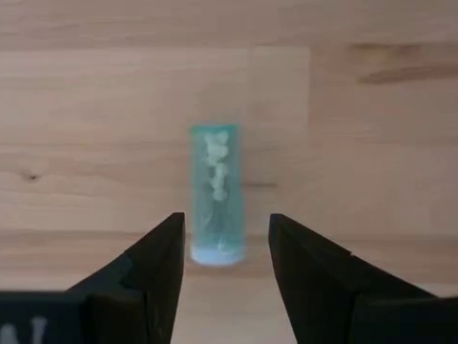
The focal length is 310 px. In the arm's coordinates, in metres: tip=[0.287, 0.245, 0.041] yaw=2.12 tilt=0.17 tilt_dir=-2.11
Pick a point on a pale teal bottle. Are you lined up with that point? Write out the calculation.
Pale teal bottle: at (215, 186)
Where the gripper would land: (229, 191)
Offset right in the image ≈ -0.007 m
Offset up in the image ≈ 0.002 m
Image right, in the arm's axes = (cos(yaw), sin(yaw)) = (cos(2.12), sin(2.12)) = (-0.522, 0.853)
Image up, in the arm's axes = (-sin(yaw), cos(yaw)) = (-0.853, -0.522)
Move = offset right × image right + offset up × image up = -0.007 × (-0.522, 0.853) + 0.002 × (-0.853, -0.522) = (0.002, -0.007) m
Target = tip + move = (0.287, 0.245) + (0.002, -0.007) = (0.289, 0.238) m
Distance to move = √(0.002² + (-0.007)²) = 0.007 m
Lined up (within 0.02 m)? 0.007 < 0.02, so yes
